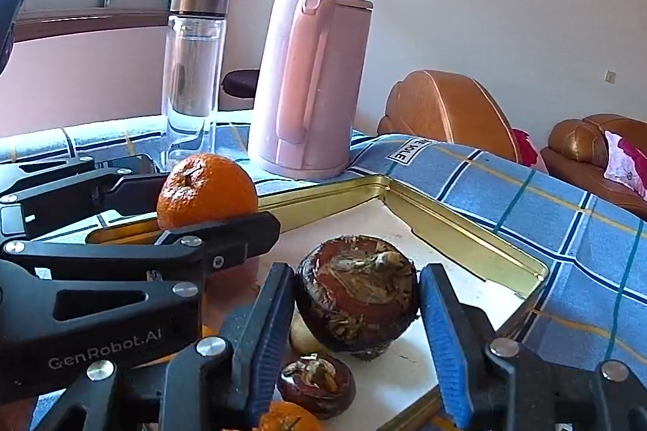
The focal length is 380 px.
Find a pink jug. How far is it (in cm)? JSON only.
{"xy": [316, 37], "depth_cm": 35.8}
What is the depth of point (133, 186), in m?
0.15
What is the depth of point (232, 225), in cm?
13.9
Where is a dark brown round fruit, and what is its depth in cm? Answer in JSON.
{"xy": [354, 286], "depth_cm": 11.0}
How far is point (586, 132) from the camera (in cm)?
222.6
